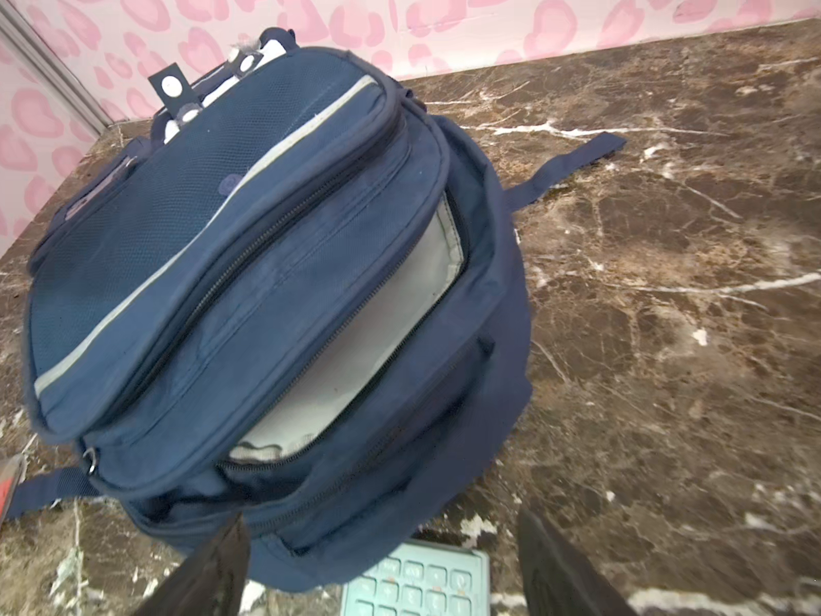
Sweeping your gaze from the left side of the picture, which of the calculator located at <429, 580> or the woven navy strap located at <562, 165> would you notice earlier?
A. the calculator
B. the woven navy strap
A
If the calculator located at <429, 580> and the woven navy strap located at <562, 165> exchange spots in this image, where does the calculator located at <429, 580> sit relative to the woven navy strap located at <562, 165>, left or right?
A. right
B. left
A
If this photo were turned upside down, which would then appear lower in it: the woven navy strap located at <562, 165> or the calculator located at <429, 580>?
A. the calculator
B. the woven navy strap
B
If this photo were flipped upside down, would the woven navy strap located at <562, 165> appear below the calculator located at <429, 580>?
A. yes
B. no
A
